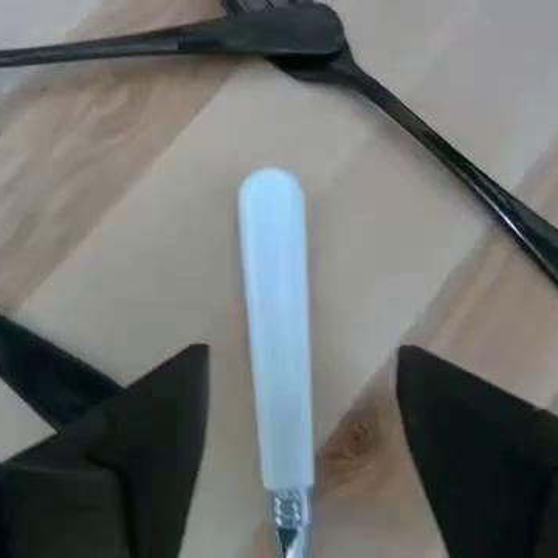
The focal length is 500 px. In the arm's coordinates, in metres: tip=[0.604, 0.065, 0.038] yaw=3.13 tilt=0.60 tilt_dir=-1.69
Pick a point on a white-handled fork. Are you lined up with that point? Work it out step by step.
White-handled fork: at (275, 310)
Spot straight below the gripper: (289, 373)
Offset right in the image: about -0.004 m
Offset up in the image: about 0.017 m
Image right, in the arm's axes = (cos(yaw), sin(yaw)) = (cos(3.13), sin(3.13)) = (-1.000, 0.012)
Image up, in the arm's axes = (-sin(yaw), cos(yaw)) = (-0.012, -1.000)
Move = offset right * image right + offset up * image up = -0.004 * (-1.000, 0.012) + 0.017 * (-0.012, -1.000) = (0.004, -0.017) m
Goal = tip + move = (0.604, 0.065) + (0.004, -0.017) = (0.608, 0.048) m
Length of the move = sqrt(0.004^2 + (-0.017)^2) = 0.017 m
Lined up (within 0.02 m)? 0.017 < 0.02, so yes
